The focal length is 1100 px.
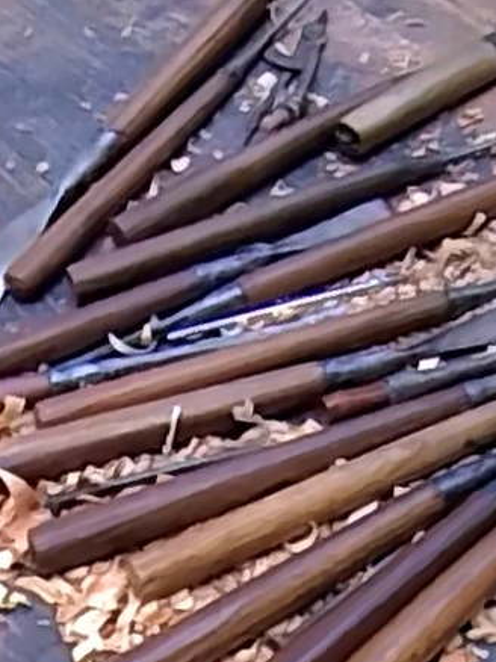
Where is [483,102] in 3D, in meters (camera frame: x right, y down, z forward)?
(0.119, -0.115, 0.555)

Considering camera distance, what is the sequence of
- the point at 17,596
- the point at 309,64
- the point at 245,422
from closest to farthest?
the point at 17,596
the point at 245,422
the point at 309,64

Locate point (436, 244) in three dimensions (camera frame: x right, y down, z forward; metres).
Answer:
(0.083, -0.038, 0.484)

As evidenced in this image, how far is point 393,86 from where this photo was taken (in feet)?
1.77

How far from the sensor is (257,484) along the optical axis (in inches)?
15.50

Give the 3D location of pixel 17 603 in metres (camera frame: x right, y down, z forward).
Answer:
(-0.078, 0.092, 0.371)

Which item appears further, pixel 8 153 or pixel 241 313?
pixel 8 153

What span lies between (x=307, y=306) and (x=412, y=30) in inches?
8.50

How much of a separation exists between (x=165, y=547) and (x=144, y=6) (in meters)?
0.35

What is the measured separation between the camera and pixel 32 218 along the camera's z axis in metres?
0.50

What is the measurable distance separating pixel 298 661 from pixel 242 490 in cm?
6.9

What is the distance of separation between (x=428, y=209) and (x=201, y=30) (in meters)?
0.18

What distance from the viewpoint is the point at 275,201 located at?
1.659 feet

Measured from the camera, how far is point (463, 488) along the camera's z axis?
390mm

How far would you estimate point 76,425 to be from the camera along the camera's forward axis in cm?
40.5

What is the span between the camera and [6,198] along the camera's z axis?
51.4 cm

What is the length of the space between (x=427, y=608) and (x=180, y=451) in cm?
11.3

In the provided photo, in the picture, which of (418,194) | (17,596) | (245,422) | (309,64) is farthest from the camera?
(309,64)

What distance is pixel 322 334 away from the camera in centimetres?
44.7

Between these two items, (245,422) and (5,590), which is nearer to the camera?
(5,590)

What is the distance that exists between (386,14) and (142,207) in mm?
206

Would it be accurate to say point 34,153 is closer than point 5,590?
No

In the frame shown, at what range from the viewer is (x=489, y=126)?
54.2 cm
